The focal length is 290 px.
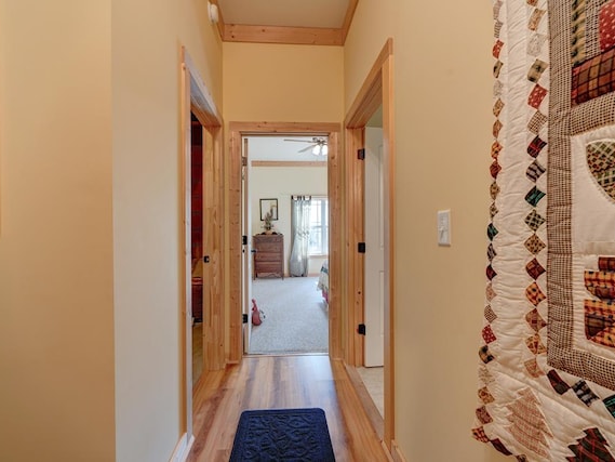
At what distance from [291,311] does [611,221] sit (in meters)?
3.93

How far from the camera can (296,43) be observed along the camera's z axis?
2657 mm

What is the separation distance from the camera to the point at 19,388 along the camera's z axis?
899 millimetres

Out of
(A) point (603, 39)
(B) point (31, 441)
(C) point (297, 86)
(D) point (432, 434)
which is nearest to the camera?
(A) point (603, 39)

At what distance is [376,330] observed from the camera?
254 cm

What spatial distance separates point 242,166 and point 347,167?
3.11 ft

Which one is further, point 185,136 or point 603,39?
point 185,136

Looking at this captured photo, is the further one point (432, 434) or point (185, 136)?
point (185, 136)

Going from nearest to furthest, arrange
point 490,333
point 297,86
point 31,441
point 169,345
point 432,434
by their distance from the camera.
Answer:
point 490,333
point 31,441
point 432,434
point 169,345
point 297,86

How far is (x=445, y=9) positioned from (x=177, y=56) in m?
1.22

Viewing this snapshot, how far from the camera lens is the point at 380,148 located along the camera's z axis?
2581 millimetres

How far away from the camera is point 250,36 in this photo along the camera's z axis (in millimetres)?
2592

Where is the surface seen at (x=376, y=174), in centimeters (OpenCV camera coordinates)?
(58, -48, 256)

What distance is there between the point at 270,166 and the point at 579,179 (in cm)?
667

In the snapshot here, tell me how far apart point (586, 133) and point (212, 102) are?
85.1 inches

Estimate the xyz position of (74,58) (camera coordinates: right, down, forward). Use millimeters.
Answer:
(-722, -530, 875)

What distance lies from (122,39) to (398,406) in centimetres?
189

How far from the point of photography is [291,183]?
23.2ft

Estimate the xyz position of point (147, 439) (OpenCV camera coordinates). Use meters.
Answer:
(-0.62, 0.81, 1.11)

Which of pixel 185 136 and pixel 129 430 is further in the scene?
pixel 185 136

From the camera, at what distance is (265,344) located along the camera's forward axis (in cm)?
297

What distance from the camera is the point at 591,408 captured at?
53 cm

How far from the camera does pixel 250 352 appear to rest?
9.12ft
